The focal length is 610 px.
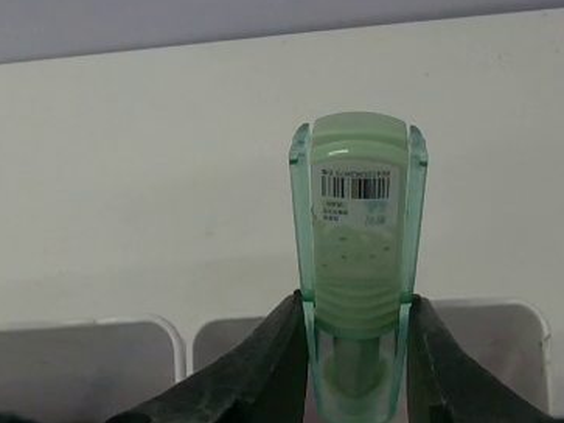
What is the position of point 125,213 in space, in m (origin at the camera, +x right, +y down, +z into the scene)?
(-0.085, 0.002, 0.356)

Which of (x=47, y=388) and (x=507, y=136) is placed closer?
(x=47, y=388)

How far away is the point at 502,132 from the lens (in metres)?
0.344

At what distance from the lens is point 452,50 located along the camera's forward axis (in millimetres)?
383

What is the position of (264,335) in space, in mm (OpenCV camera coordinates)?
(-3, 23, 115)

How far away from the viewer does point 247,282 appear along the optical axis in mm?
321

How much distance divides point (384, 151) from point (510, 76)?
0.926ft

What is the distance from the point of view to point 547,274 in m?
0.294

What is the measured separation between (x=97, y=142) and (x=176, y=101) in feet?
0.173

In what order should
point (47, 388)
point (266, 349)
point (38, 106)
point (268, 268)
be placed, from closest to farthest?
1. point (266, 349)
2. point (47, 388)
3. point (268, 268)
4. point (38, 106)

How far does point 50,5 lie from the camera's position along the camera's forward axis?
15.55 inches

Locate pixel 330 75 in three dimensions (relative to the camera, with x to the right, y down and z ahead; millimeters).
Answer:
(31, -85, 387)

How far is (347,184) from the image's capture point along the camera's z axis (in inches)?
4.81

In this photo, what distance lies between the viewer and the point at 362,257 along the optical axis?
0.421ft

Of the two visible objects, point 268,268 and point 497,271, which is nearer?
point 497,271

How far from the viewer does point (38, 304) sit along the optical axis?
33.5 centimetres

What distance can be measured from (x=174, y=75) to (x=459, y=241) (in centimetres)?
21.2

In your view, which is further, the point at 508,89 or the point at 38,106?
the point at 38,106

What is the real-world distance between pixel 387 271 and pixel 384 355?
24 mm

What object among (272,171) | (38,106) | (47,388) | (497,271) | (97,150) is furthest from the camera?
(38,106)

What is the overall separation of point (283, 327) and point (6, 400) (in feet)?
0.475

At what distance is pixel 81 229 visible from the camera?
0.356 m

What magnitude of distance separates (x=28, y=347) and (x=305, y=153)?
0.353 ft
